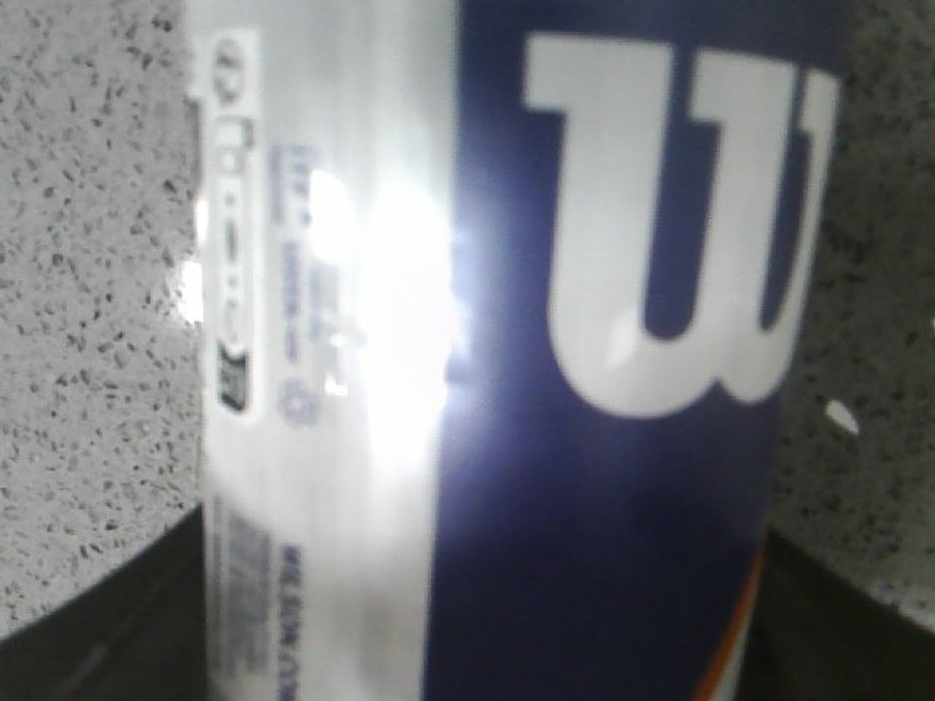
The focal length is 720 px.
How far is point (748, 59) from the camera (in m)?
0.063
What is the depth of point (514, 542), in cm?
6.8
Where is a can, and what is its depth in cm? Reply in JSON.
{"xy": [507, 232], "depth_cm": 6.1}
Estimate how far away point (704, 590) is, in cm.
7.9
